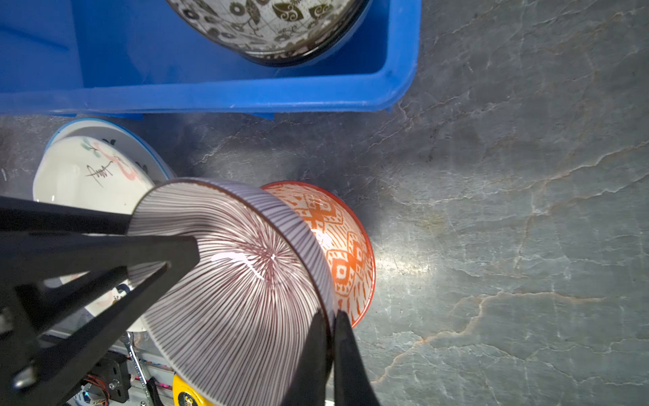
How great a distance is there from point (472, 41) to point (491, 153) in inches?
3.03

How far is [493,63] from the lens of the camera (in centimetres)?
16.3

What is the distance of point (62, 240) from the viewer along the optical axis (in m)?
0.084

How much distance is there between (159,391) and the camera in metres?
0.324

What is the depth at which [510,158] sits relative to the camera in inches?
6.68

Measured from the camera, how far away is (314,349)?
0.072 metres

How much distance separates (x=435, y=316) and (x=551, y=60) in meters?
0.201

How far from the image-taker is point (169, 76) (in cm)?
22.8

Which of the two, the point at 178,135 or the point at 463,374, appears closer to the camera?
the point at 463,374

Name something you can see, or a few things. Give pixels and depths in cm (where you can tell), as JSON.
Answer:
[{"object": "plastic bin", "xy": [210, 100], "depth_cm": 11.5}, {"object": "dark leaf bowl", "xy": [267, 25], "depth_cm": 14.5}, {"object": "striped bowl", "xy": [245, 281], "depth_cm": 14.5}, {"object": "worktop", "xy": [509, 210], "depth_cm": 17.5}, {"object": "orange-white bowl", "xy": [351, 253]}]

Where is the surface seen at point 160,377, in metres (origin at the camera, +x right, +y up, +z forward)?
(-0.235, -0.238, 0.319)

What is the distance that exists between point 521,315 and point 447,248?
76 millimetres

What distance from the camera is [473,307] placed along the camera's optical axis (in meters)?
0.194

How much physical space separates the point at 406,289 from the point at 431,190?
8.7 centimetres

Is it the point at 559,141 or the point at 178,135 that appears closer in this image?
the point at 559,141

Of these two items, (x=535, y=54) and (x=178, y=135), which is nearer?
(x=535, y=54)

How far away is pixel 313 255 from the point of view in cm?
8.9

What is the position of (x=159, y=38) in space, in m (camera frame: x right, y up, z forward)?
(-0.167, 0.145, 0.224)
